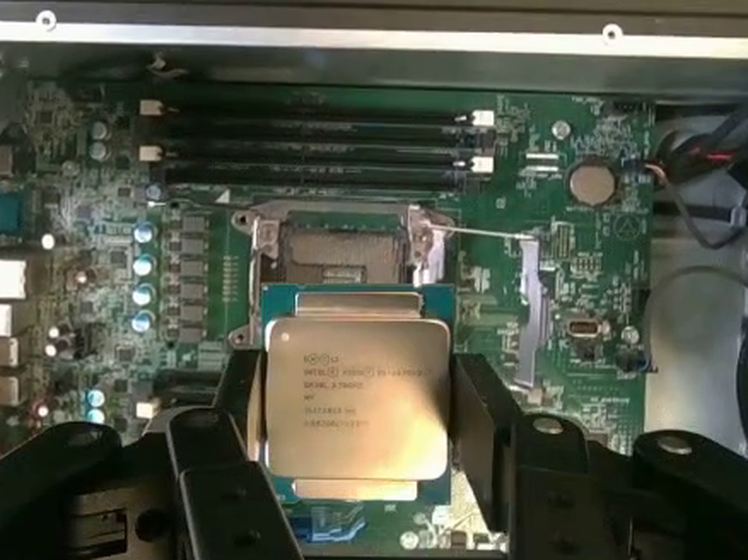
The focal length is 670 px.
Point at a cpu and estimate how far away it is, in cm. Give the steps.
Pixel: (356, 398)
Endpoints: (352, 501), (356, 291)
Size in pixels = √((356 − 352)² + (501 − 291)²) = 210 px
Actual size ≈ 4.4 cm
Depth = focal length × actual size ÷ size in pixels = 670 × 4.4 ÷ 210 = 14.0 cm
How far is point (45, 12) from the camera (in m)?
0.166
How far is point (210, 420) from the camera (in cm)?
10.8
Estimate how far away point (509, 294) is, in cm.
31.4
